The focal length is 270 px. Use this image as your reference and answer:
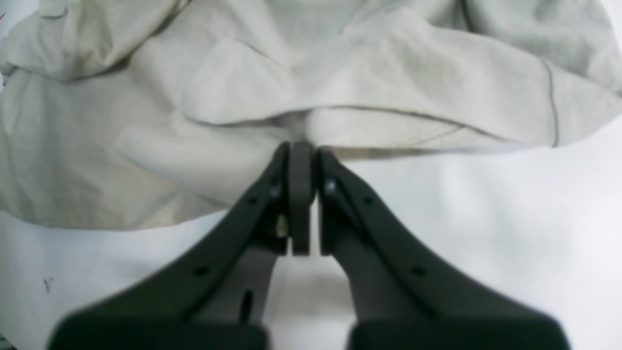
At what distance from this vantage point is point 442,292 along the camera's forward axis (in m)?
0.052

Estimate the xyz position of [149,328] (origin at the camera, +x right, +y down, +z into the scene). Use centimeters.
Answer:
(-2.4, 2.3, 3.9)

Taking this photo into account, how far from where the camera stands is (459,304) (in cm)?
4.9

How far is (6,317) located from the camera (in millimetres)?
280

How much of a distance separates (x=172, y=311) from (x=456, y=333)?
4.7 cm

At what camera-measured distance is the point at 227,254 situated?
6.2 cm

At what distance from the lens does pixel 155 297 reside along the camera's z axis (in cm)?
5.0

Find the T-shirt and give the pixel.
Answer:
(340, 73)

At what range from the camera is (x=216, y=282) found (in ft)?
0.180

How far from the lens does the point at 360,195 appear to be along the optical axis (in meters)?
0.085

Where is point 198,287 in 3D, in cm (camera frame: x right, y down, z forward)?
(-2.3, 2.2, 5.3)

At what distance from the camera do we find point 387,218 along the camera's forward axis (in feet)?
0.245

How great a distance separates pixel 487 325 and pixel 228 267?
0.161 feet
